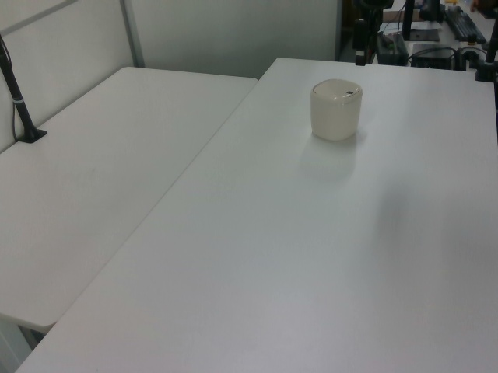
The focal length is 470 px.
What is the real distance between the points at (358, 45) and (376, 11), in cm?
8.9
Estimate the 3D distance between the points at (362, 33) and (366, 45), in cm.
3.7
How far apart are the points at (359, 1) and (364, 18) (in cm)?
3.3
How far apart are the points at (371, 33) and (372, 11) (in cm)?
4.2
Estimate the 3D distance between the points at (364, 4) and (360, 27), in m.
0.047
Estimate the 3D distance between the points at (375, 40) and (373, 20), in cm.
9.2
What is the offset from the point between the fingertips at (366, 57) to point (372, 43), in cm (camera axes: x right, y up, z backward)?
1.9, 3.6, -2.2
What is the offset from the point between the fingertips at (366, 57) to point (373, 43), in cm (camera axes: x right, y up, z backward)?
2.2, 3.7, -1.9
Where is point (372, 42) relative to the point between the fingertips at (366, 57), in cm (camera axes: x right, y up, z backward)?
1.9, 3.8, -2.0
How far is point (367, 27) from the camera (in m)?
0.937
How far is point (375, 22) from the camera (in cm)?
96.7
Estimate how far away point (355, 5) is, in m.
0.955
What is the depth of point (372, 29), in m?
0.968
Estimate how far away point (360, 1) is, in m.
0.942
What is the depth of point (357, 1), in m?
0.948
